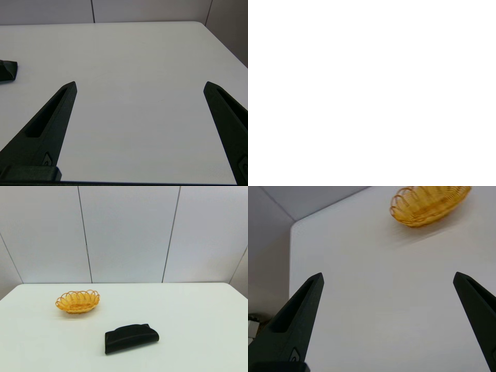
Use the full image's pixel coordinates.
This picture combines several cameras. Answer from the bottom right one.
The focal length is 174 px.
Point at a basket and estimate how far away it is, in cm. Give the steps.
Position in the image: (428, 205)
Edges: (390, 206), (456, 206)
Span in the image = 456 - 390 = 66 px
True span ~ 14.1 cm
Distance = focal length * true span / span in the image = 174 * 14.1 / 66 = 37.2 cm
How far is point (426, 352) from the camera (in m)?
0.30
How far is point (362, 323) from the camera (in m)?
0.36
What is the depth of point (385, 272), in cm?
39.1
